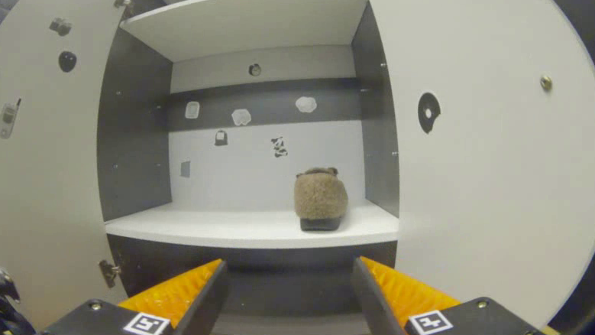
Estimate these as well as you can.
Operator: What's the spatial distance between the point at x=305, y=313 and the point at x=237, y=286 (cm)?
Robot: 17.7
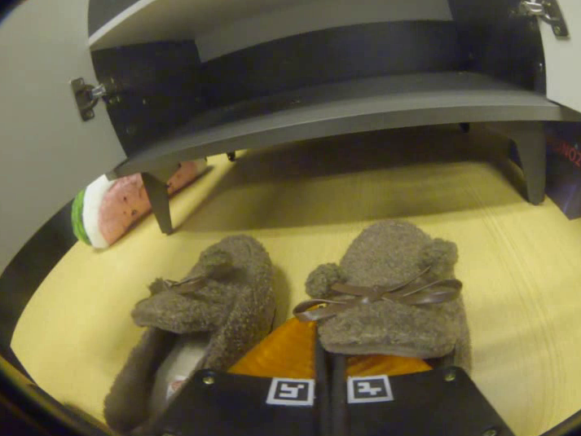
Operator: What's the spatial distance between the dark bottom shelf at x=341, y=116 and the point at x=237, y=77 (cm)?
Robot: 34.8
